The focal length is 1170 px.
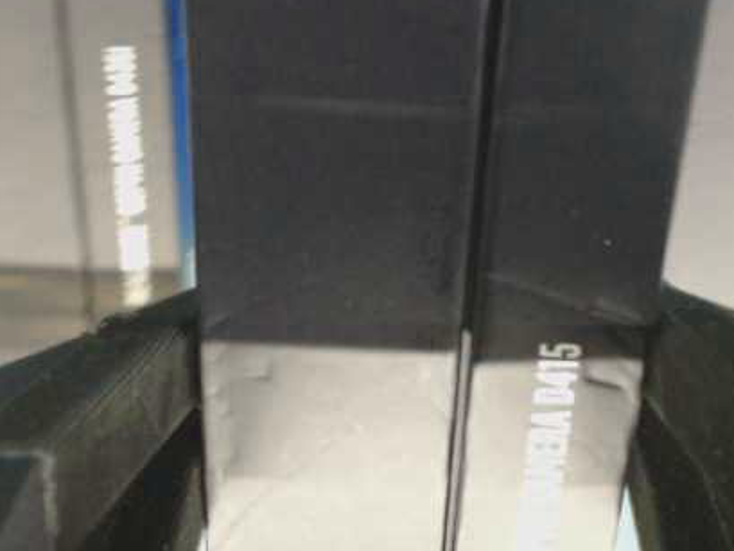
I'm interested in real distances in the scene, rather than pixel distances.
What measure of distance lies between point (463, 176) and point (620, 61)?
0.020m

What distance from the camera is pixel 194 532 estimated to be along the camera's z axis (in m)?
0.138

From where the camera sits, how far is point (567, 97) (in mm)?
119

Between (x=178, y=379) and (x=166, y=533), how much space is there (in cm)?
1.6

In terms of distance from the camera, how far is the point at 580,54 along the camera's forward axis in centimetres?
11.7

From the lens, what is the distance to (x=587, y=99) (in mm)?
119

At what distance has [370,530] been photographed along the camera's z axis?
0.480 ft

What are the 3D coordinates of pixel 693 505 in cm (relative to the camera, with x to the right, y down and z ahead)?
(3.5, 2.5, 12.4)

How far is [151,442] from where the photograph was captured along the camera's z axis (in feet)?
0.389

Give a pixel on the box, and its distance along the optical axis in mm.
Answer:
(433, 166), 123 mm

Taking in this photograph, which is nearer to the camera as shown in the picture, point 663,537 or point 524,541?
point 663,537

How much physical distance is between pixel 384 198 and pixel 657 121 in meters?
0.030

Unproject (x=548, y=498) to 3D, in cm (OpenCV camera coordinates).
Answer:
(2.2, 2.7, 14.3)

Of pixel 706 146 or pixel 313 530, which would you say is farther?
pixel 706 146

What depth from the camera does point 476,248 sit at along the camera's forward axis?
0.130 meters

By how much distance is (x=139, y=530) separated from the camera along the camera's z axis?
0.412 ft

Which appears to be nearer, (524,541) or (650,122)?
(650,122)
